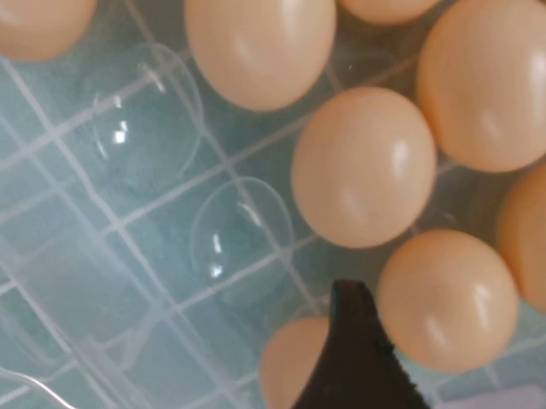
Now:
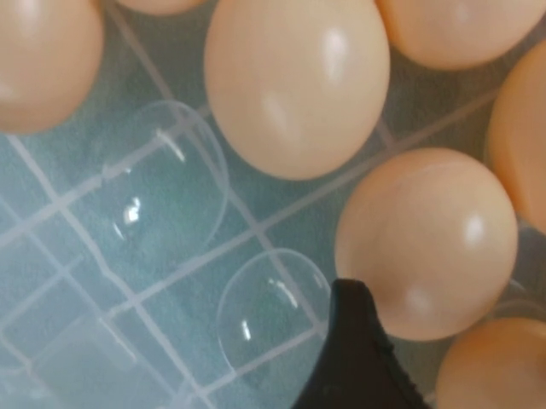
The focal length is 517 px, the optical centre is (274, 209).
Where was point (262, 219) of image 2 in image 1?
[231, 155]
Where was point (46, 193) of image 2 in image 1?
[42, 125]
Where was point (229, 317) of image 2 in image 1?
[201, 241]
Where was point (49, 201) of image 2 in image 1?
[45, 131]
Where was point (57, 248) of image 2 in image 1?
[50, 175]
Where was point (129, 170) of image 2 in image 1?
[116, 106]
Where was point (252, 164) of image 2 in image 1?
[221, 94]
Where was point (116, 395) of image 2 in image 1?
[99, 310]
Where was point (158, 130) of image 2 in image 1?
[142, 71]
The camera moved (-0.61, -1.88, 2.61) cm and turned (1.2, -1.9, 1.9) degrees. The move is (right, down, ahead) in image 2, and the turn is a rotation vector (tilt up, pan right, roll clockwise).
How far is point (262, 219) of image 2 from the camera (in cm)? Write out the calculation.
In image 1: (231, 155)
Lens distortion: small
With the camera's turn undone = (231, 155) rotated by (-1.2, 1.9, -1.9) degrees = (247, 167)
Disparity in y = 167 - 219 = -52 px
Pixels from centre = 167 - 209 = -42 px
Depth = (focal length * move down - pixels from centre * move ahead) / disparity = (517 * (-1.88) - (-42) * 2.61) / (-52) = (-971.96 - (-109.62)) / (-52) = -862.34 / (-52) = 16.6 cm
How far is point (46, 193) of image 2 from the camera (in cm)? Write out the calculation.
In image 1: (42, 125)
Lens distortion: small
With the camera's turn undone = (42, 125) rotated by (-1.2, 1.9, -1.9) degrees = (61, 144)
Disparity in y = 144 - 193 = -49 px
Pixels from centre = 144 - 209 = -65 px
Depth = (focal length * move down - pixels from centre * move ahead) / disparity = (517 * (-1.88) - (-65) * 2.61) / (-49) = (-971.96 - (-169.65)) / (-49) = -802.31 / (-49) = 16.4 cm
